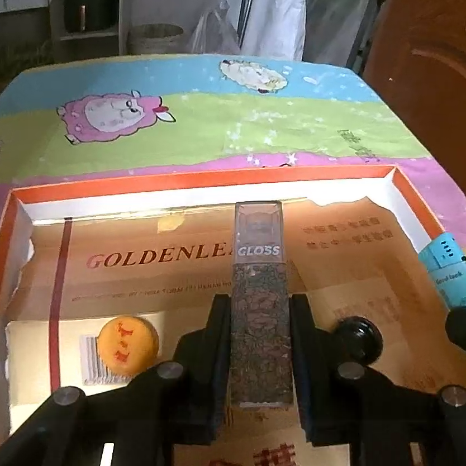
Does nudging the GLOSS tube on its left side, as the camera sees it, move it closer or farther, relative to the orange cap at (x=128, y=342)? Return JSON.
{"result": "farther"}
To help someone find the GLOSS tube, should I tell them to look right of the orange cap at (x=128, y=342) in the image? Return JSON.
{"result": "yes"}
